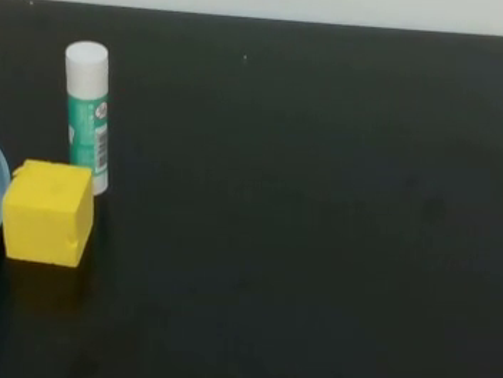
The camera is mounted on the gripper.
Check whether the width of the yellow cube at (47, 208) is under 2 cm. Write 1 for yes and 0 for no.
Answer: 0
